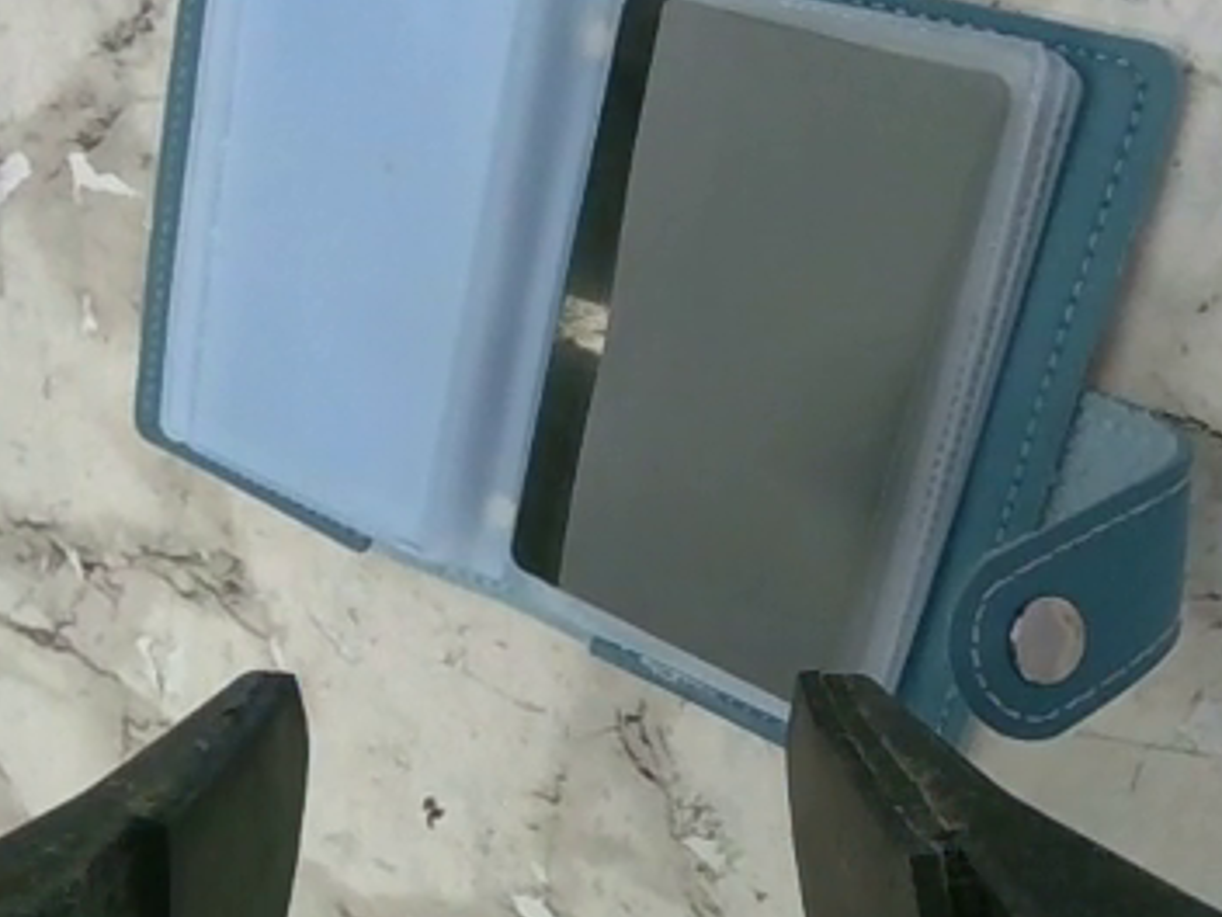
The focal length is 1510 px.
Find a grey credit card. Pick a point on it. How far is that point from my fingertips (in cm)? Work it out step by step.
Where the fingertips would meet: at (549, 700), depth: about 14.9 cm
Grey credit card: at (796, 147), depth: about 18.9 cm
Forward = object depth - fingertip depth = 18.9 - 14.9 = 4.0 cm
Right of the fingertips: about 2.9 cm
Down from the fingertips: about -6.4 cm
Total distance = sqrt(forward^2 + right^2 + down^2) = sqrt(4.0^2 + 2.9^2 + (-6.4)^2) = 8.1 cm
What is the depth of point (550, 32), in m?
0.20
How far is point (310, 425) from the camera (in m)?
0.24
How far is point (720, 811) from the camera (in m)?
0.23
